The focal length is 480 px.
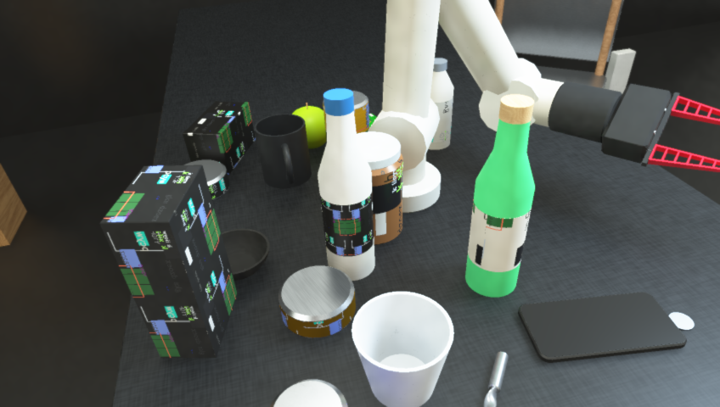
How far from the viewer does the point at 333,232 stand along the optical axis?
0.556 metres

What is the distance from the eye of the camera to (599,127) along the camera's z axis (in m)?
0.626

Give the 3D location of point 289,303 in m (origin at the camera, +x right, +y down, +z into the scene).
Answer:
(-0.077, 0.109, 0.520)

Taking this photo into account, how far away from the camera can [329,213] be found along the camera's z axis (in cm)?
54.1

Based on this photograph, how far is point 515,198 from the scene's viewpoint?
48.0 centimetres

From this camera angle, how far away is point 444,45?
1319mm

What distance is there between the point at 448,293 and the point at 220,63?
3.243 feet

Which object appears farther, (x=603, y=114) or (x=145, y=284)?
(x=603, y=114)

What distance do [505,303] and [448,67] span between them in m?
0.772

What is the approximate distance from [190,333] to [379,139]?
314 millimetres

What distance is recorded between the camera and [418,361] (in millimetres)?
489

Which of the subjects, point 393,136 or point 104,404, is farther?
point 104,404

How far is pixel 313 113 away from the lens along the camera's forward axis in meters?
0.834

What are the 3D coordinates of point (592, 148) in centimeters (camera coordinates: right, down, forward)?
(39.9, -9.4, 82.7)

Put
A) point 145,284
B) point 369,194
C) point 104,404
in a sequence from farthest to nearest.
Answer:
point 104,404 → point 369,194 → point 145,284

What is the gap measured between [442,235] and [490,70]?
0.756 ft

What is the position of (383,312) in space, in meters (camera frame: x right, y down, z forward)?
(0.023, 0.107, 0.471)

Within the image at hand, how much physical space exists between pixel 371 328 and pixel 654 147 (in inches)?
16.69

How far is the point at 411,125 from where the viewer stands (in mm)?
622

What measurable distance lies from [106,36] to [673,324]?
2764 mm

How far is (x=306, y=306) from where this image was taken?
516mm

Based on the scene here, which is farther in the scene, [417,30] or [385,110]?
[385,110]

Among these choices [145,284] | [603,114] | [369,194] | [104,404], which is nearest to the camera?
[145,284]
